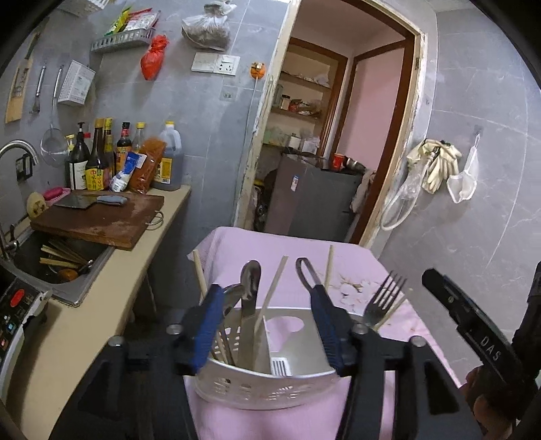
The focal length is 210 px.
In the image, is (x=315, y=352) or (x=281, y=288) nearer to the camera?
(x=315, y=352)

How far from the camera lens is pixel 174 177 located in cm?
67.4

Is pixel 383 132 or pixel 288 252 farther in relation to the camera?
pixel 383 132

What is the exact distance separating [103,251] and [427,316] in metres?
1.18

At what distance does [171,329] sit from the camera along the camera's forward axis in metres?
0.07

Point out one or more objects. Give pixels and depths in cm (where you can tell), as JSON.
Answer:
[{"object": "doorway", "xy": [325, 135], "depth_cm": 185.1}, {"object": "counter", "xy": [101, 305], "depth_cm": 23.6}, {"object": "table knife", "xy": [249, 291], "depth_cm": 17.4}, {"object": "looped handle", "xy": [306, 274]}, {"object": "white slotted utensil holder", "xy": [257, 389], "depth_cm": 14.8}, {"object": "sink", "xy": [57, 261]}]

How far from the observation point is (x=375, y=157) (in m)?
1.24

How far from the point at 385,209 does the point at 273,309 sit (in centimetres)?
99.6

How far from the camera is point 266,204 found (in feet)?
6.07

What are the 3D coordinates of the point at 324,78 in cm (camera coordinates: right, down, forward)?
(58.8, -161.4, 161.7)

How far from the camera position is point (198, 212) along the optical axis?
0.84m

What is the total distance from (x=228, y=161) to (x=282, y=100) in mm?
1455

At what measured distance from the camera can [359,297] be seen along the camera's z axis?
0.42m

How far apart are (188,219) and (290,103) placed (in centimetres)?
165.4

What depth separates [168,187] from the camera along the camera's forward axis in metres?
0.67

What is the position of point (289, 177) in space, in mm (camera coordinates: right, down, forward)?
(155, -406, 1402)

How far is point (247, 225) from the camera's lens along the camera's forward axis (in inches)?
73.67

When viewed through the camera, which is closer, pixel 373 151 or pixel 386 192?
pixel 386 192
